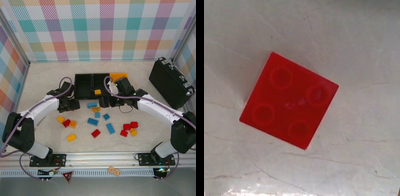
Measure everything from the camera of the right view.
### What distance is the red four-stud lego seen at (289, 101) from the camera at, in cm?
The depth is 10.9 centimetres.

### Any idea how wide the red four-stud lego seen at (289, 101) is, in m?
The red four-stud lego seen at (289, 101): about 0.031 metres.

